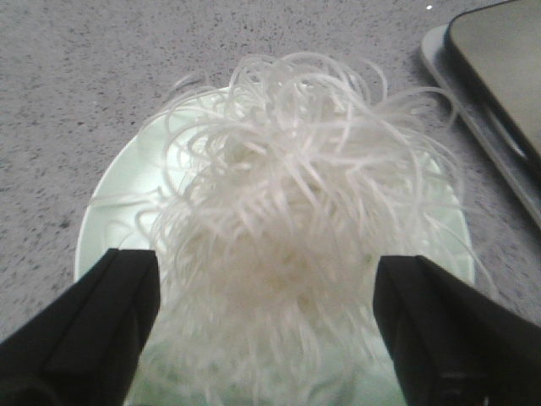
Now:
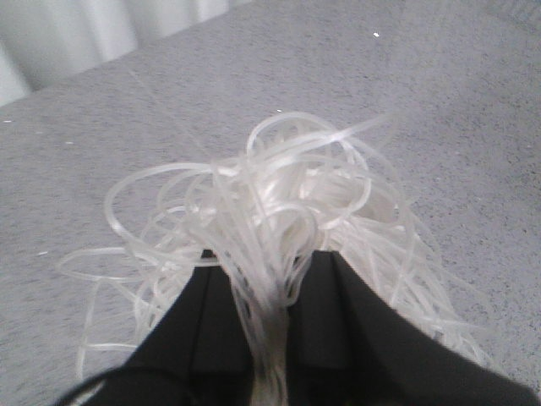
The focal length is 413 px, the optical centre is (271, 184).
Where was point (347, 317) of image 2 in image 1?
on the gripper
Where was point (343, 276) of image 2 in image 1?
on the gripper
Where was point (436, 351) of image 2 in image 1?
on the gripper
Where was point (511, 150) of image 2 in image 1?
out of view
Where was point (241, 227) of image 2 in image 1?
moved
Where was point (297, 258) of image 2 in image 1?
moved
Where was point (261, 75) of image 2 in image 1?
out of view
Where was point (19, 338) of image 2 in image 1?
[281, 40]
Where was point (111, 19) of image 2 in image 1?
out of view
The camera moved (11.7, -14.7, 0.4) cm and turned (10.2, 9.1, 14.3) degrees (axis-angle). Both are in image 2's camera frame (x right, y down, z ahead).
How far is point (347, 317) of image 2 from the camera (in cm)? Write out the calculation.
In image 1: it moves with the camera, so can't triangulate
Depth by eye ≈ 8.7 cm
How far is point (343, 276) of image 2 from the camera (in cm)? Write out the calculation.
In image 1: it moves with the camera, so can't triangulate
Depth by eye ≈ 9.7 cm
